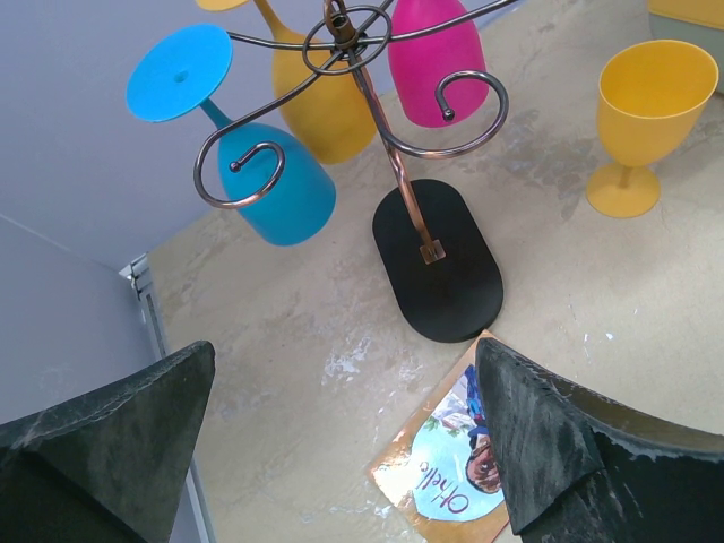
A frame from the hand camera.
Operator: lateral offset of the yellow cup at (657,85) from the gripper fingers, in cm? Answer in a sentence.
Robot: The TCP must translate sideways to align with the yellow cup at (657,85), by 27 cm to the right.
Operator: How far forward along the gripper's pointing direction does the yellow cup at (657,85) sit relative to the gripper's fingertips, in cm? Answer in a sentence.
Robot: The yellow cup at (657,85) lies ahead of the gripper tips, along the gripper axis, by 31 cm.
